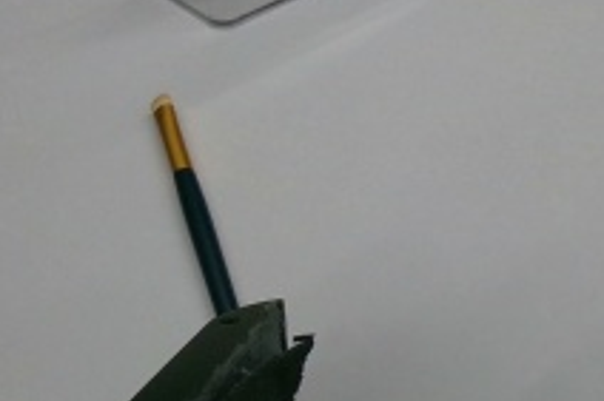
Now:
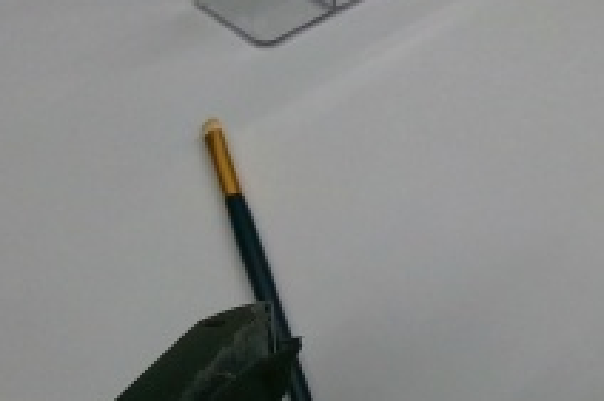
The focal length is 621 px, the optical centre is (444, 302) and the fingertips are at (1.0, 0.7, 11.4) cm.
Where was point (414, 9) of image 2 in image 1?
out of view
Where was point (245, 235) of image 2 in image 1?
[194, 211]
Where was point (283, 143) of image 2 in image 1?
[239, 122]
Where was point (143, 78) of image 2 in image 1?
[93, 56]
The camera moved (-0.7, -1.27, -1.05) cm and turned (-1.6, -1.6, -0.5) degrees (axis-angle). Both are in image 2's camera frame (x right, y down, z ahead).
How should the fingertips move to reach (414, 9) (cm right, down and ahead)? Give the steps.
In image 1: out of view, so can't triangulate
Depth ≈ 30.3 cm
Right of the camera = (x - centre x) · depth / focal length = (414 - 444) · 30.3 / 621 = -1.5 cm
Down from the camera = (y - centre y) · depth / focal length = (9 - 302) · 30.3 / 621 = -14.3 cm
From the fingertips = (right, down, depth) - fingertips = (-1.5, -14.3, 30.3) - (1.0, 0.7, 11.4) = (-2.5, -15.0, 18.9) cm
Between the fingers? no
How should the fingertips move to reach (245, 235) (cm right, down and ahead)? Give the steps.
In image 1: (194, 211)
Lens distortion: small
Without the rotation = (194, 211) rotated by (1.6, 1.6, 0.5) degrees = (214, 192)
Disparity in y = 192 - 235 = -43 px
Pixels from centre = 192 - 302 = -110 px
Depth = (focal length · move down - pixels from centre · move ahead) / disparity = (621 · (-1.27) - (-110) · (-1.05)) / (-43) = (-788.67 - 115.5) / (-43) = -904.17 / (-43) = 21.0 cm
Right of the camera = (x - centre x) · depth / focal length = (245 - 444) · 21.0 / 621 = -6.7 cm
Down from the camera = (y - centre y) · depth / focal length = (235 - 302) · 21.0 / 621 = -2.3 cm
From the fingertips = (right, down, depth) - fingertips = (-6.7, -2.3, 21.0) - (1.0, 0.7, 11.4) = (-7.7, -3.0, 9.6) cm
Between the fingers? no
